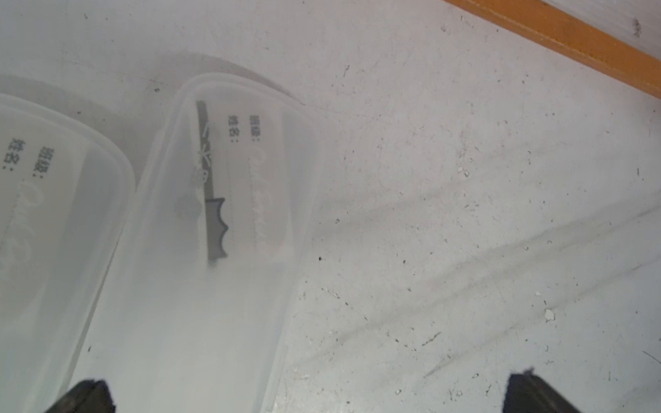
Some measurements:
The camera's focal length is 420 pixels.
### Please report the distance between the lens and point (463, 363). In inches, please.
9.8

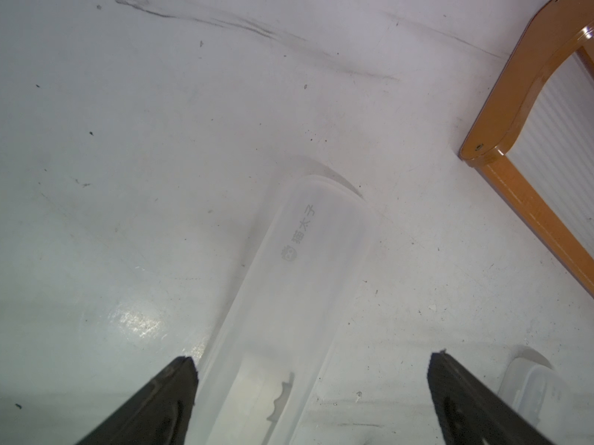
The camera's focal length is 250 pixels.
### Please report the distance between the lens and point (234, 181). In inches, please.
6.6

